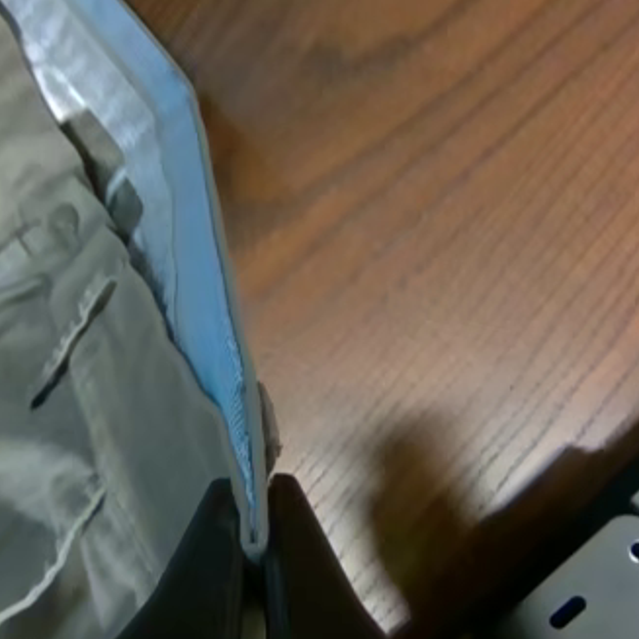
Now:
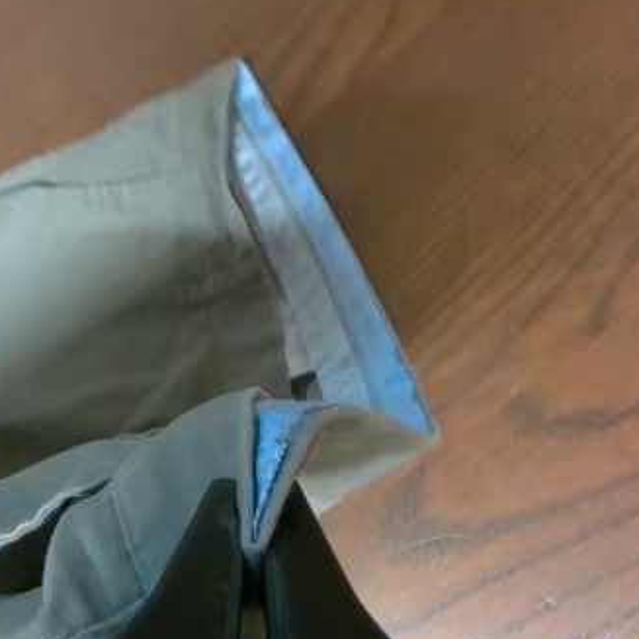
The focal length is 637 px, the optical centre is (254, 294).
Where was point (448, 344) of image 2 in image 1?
[232, 6]
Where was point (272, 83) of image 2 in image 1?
out of view
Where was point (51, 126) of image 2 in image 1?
out of view
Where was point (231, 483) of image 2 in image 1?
on the gripper
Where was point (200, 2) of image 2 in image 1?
out of view
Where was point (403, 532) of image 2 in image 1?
[224, 222]
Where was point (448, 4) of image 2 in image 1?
out of view
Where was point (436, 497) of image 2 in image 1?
[251, 176]
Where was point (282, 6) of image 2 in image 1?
out of view
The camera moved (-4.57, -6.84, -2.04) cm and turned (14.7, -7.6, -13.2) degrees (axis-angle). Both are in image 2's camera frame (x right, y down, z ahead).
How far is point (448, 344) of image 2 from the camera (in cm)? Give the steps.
Match in image 1: (232, 6)
Lens distortion: small
With the camera's turn undone = (232, 6) rotated by (-14.7, 7.6, 13.2) degrees = (359, 195)
Disparity in y = 195 - 344 = -149 px
Pixels from centre = 195 - 294 = -99 px
Depth = (focal length * move down - pixels from centre * move ahead) / disparity = (637 * (-6.84) - (-99) * (-2.04)) / (-149) = (-4357.08 - 201.96) / (-149) = -4559.04 / (-149) = 30.6 cm
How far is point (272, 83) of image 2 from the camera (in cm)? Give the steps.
Match in image 1: out of view, so can't triangulate
Depth by eye: about 35.9 cm
